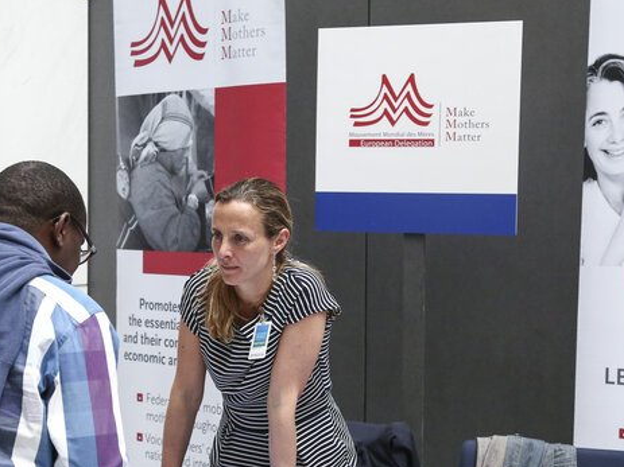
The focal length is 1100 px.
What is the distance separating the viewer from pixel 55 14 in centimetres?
542

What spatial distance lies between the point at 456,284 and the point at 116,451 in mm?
2911

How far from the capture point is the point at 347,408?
482 centimetres

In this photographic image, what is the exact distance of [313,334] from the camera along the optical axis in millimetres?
2659

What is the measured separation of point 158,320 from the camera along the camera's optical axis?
4.88m

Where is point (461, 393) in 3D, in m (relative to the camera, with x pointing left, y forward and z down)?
(-0.61, 4.54, 0.66)

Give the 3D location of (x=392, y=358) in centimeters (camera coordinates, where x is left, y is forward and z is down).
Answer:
(-34, 468, 53)

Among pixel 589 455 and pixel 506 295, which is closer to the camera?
pixel 589 455

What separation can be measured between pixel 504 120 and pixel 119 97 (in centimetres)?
213

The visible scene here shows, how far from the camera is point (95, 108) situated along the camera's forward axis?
5.64m

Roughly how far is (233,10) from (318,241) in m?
1.07

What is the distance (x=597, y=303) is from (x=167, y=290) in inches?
74.6

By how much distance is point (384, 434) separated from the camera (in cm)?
310

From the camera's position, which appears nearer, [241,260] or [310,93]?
[241,260]

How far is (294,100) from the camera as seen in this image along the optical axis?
494cm

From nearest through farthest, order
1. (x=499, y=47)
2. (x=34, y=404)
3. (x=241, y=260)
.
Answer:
(x=34, y=404), (x=241, y=260), (x=499, y=47)

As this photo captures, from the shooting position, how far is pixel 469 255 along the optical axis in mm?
4522

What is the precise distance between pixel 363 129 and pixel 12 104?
7.25 feet

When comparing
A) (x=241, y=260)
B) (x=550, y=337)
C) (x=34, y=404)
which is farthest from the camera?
(x=550, y=337)

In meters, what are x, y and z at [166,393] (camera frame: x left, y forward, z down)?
(0.65, 4.86, 0.71)

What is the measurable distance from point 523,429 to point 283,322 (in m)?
2.08

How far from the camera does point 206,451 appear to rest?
476 cm

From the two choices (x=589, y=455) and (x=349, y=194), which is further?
(x=349, y=194)
